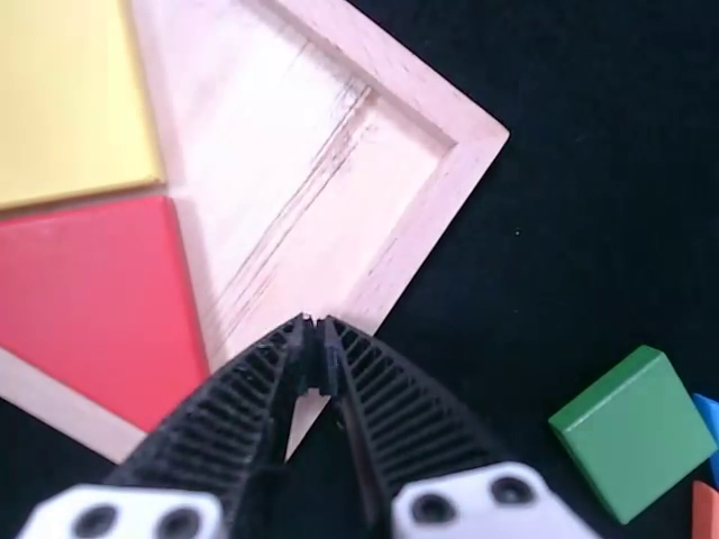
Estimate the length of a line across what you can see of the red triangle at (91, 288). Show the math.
True span ≈ 5.0 cm
Endpoints: (77, 209), (113, 412)
Span in pixels = √((113 − 77)² + (412 − 209)²) = 206 px
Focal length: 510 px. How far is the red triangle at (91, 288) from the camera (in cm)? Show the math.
Depth = focal length × true span ÷ span in pixels = 510 × 5.0 ÷ 206 = 12.4 cm
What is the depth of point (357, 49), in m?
0.126
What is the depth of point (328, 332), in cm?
11.8
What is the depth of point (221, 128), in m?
0.130
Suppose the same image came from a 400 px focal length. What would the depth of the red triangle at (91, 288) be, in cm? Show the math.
Depth = focal length × true span ÷ span in pixels = 400 × 5.0 ÷ 206 = 9.7 cm
